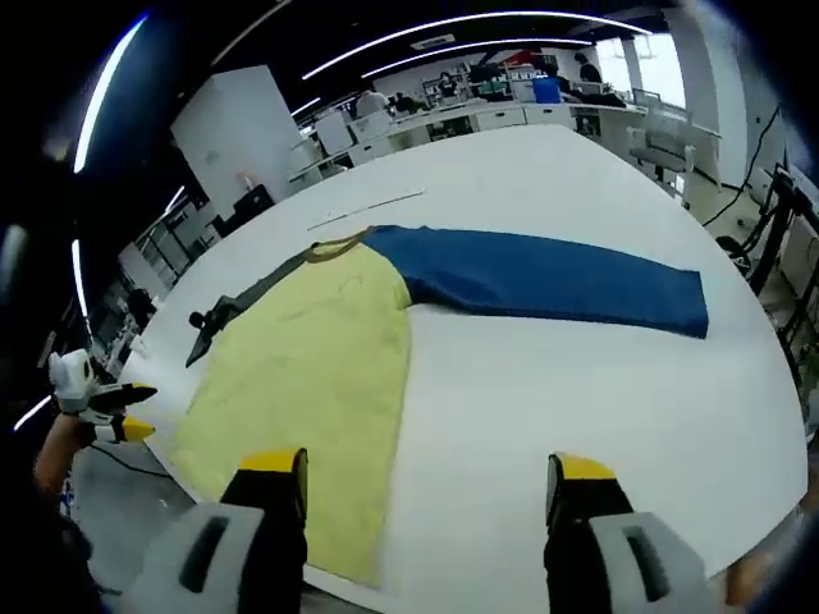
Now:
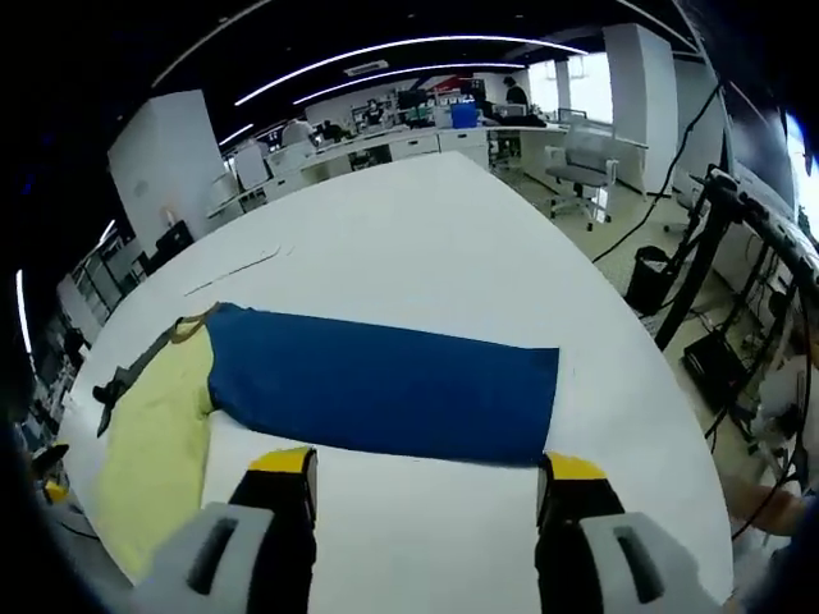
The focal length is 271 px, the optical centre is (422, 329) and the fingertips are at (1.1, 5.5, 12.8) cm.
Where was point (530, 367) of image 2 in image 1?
[683, 281]
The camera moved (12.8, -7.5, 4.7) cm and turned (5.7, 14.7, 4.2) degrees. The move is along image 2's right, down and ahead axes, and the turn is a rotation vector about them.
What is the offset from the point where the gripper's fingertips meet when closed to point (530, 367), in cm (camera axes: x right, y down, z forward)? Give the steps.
In image 1: (683, 281)
Lens distortion: too large to triangulate
Depth ≈ 18.2 cm
Right of the camera ≈ 7.7 cm
Down from the camera ≈ 2.8 cm
Offset = (right, down, depth) - fingertips = (7.7, 2.8, 18.2) - (1.1, 5.5, 12.8) = (6.6, -2.7, 5.4) cm
Is that point where the fingertips would close? no
